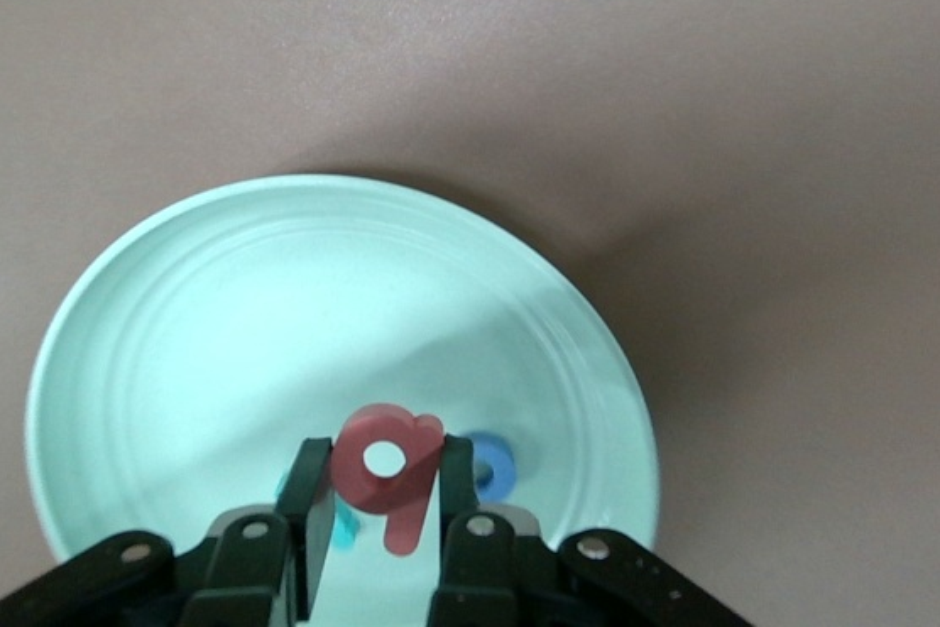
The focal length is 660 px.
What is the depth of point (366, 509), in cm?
15.4
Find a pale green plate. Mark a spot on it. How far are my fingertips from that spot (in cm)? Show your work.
Where the fingertips would meet: at (383, 476), depth ≈ 16.4 cm
Pale green plate: at (274, 305), depth ≈ 20.8 cm
Forward = object depth - fingertip depth = 20.8 - 16.4 = 4.4 cm
Right of the fingertips ≈ -3.7 cm
Down from the fingertips ≈ -3.8 cm
Straight-line distance = sqrt(forward^2 + right^2 + down^2) = sqrt(4.4^2 + (-3.7)^2 + (-3.8)^2) = 6.9 cm
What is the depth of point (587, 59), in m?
0.19
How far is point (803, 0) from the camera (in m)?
0.18
